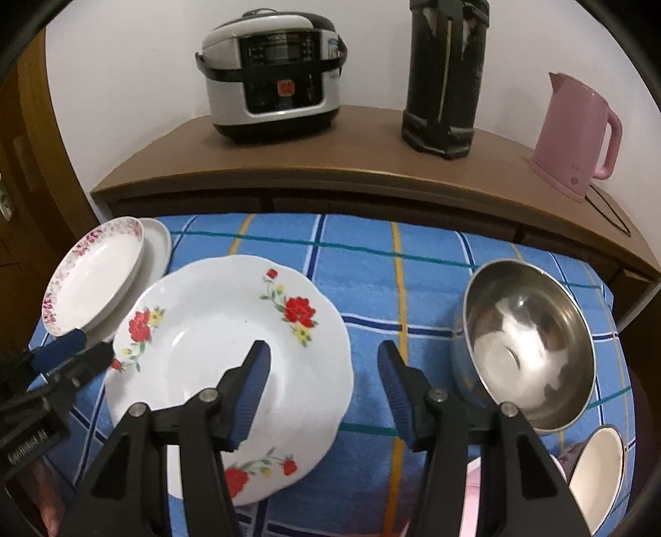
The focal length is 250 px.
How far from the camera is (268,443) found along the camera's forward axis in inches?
4.94

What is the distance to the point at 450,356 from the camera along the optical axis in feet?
0.556

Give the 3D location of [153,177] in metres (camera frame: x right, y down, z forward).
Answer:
(-0.248, -0.153, 0.286)

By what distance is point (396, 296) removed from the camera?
8.02 inches

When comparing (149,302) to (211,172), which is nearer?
(149,302)

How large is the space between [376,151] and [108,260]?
0.379 metres

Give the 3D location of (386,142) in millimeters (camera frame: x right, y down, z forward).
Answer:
(93, -203, 320)

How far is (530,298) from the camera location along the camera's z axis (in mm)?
146

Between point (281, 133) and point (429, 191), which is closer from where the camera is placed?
point (429, 191)

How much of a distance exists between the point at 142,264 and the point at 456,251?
34.4cm

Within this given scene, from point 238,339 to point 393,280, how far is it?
0.446 feet

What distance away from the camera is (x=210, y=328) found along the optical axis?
180mm

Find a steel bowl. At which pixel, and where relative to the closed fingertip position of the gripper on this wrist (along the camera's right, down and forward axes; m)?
[533,347], offset (0.161, 0.013, 0.011)

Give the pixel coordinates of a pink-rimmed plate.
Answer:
[95, 276]

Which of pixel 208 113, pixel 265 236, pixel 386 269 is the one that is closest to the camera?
pixel 386 269

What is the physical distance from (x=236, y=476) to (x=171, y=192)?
0.359m

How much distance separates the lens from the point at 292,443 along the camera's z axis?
0.394ft

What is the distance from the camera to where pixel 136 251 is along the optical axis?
0.778 ft

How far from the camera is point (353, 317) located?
0.192m

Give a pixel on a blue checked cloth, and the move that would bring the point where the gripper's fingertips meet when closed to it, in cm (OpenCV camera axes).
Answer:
(372, 264), offset (4.3, -5.3, 9.7)

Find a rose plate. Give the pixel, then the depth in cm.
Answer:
[231,355], 16.9 cm
